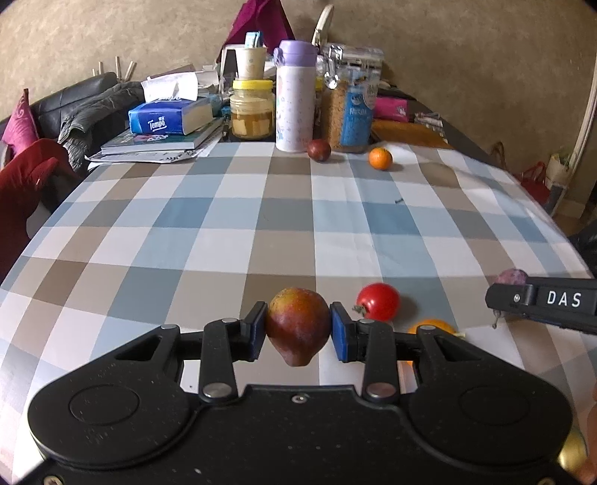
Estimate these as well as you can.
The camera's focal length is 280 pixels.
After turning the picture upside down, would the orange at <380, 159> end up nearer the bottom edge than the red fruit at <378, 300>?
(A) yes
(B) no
A
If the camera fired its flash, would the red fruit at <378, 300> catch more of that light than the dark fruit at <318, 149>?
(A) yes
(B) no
A
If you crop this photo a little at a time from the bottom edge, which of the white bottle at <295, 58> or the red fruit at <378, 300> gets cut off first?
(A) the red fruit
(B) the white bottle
A
